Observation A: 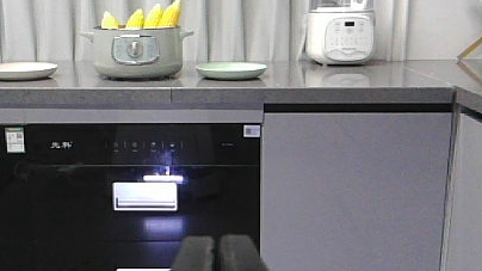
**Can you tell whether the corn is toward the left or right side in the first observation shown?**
left

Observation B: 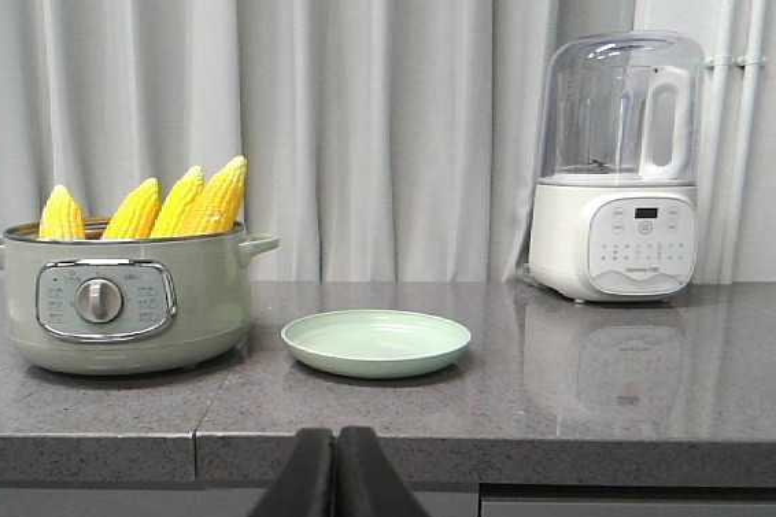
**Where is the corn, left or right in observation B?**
left

